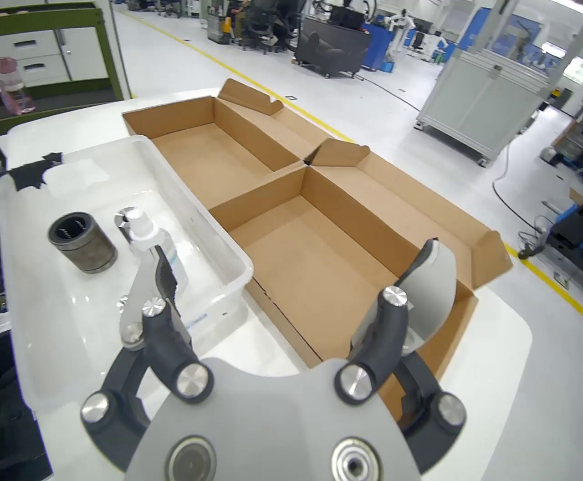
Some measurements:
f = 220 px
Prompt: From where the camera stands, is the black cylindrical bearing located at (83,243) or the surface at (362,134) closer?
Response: The black cylindrical bearing located at (83,243)

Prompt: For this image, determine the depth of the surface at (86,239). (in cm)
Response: 24.7cm

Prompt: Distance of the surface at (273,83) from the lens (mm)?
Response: 2544mm

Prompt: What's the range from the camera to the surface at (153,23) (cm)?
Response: 378.5cm

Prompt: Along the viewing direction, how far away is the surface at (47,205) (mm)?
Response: 294mm

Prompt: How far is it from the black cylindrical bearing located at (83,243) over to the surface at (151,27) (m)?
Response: 5.381m

